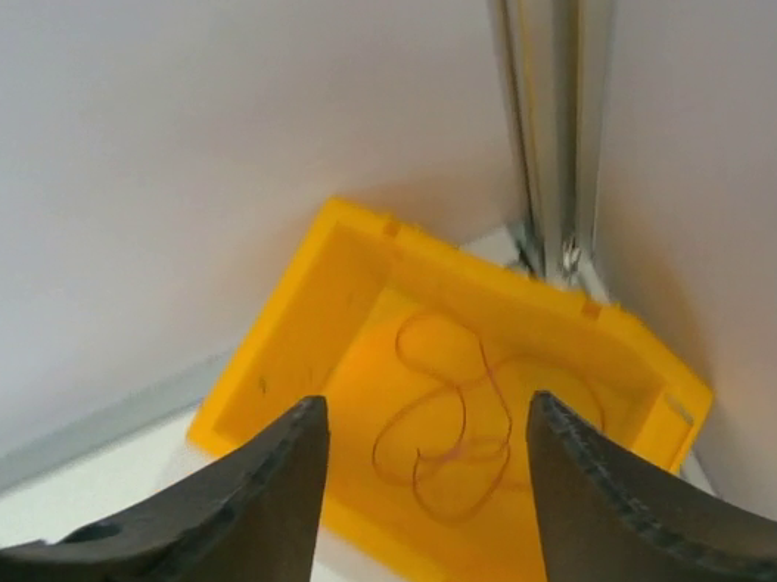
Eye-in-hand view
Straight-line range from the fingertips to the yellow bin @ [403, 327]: 18.5 cm.
